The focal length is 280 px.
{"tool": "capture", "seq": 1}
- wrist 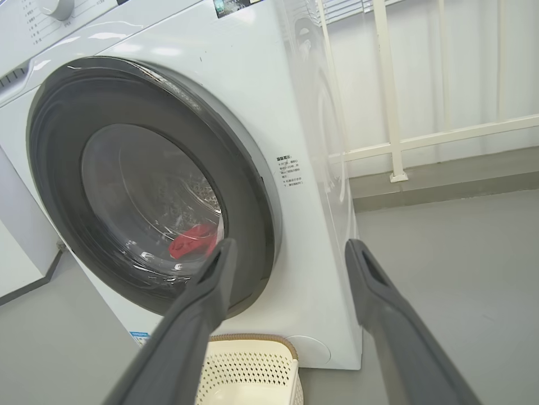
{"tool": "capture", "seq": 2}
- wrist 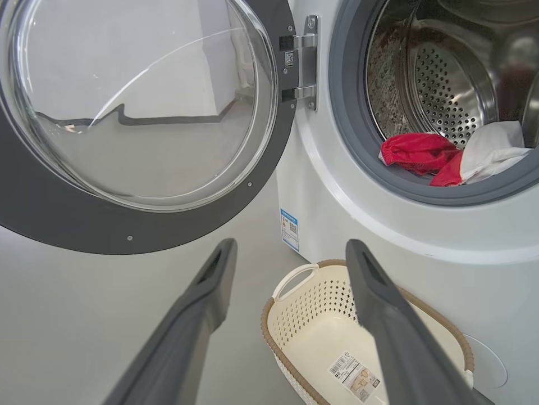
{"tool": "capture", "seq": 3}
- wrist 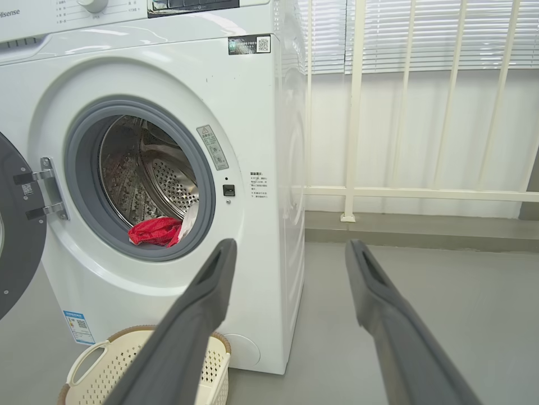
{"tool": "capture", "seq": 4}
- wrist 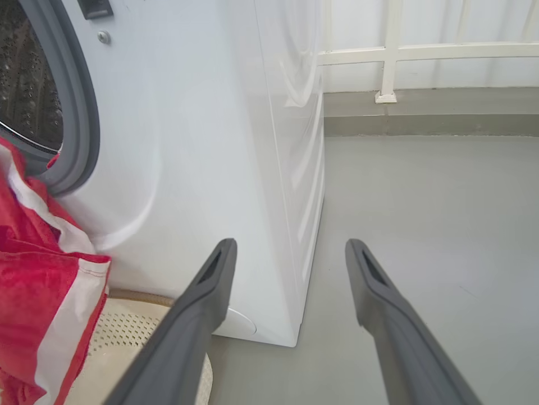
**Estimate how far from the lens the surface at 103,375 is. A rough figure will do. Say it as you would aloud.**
eighteen inches

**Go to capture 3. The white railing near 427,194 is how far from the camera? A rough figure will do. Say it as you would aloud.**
fifty-one inches

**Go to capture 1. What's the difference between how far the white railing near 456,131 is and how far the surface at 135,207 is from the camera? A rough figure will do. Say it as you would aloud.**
twenty inches

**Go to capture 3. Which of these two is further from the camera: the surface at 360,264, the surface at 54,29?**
the surface at 54,29

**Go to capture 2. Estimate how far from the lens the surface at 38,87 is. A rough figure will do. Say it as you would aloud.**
twelve inches

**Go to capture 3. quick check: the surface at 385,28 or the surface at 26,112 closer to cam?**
the surface at 26,112

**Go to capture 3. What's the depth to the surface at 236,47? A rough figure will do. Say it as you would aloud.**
seventeen inches

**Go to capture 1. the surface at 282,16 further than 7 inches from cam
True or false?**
true

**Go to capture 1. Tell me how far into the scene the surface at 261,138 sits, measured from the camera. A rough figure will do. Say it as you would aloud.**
sixteen inches

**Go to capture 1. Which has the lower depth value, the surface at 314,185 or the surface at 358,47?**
the surface at 314,185

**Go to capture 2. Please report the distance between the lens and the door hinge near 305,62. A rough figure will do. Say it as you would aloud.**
eighteen inches

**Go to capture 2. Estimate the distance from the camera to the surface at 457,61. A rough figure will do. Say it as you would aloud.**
twenty-four inches

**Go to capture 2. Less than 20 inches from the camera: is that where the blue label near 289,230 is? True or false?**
false

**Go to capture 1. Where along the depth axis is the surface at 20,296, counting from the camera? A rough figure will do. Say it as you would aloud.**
sixty-two inches

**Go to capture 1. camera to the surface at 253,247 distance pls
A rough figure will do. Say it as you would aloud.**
seventeen inches

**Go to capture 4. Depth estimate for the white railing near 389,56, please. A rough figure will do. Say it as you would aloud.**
thirty-eight inches

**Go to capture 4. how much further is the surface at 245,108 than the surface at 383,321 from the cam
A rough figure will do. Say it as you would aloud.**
five inches

